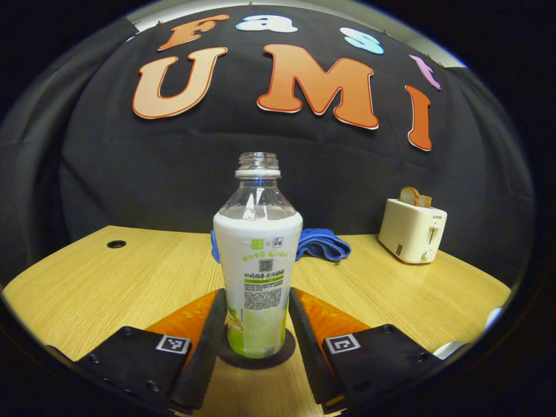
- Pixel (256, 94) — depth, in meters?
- I'd estimate 0.377 m.
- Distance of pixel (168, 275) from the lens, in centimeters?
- Estimated at 27.6 cm.
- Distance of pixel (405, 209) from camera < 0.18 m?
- No
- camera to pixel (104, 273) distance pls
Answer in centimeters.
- Roughly 21.3 cm.
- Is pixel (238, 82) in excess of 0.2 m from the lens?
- Yes
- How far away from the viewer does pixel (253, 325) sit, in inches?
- It's roughly 4.2 in from the lens.
